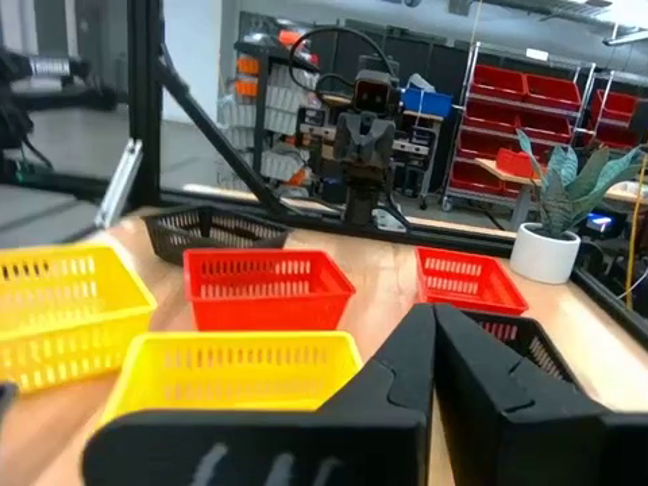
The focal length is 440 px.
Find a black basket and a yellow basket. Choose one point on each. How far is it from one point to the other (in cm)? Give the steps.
Black basket: at (219, 222), depth ≈ 60.7 cm
Yellow basket: at (54, 303), depth ≈ 40.1 cm
Offset across the image ≈ 11.5 cm
Depth offset = 60.7 - 40.1 = 20.6 cm
Straight-line distance = √(offset across the image² + depth offset²) = √(11.5² + 20.6²) = 23.6 cm
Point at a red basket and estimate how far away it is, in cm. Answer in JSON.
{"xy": [288, 297], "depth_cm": 38.6}
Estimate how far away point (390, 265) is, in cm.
64.8
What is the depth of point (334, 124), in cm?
56.7
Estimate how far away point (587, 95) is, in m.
4.250
